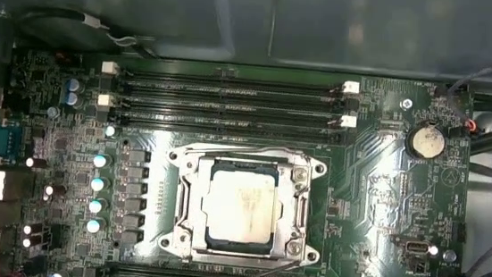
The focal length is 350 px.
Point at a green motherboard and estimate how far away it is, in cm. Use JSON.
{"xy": [387, 136], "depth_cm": 23.1}
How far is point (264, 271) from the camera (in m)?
0.23
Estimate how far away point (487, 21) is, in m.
0.15
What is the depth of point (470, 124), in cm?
21.1
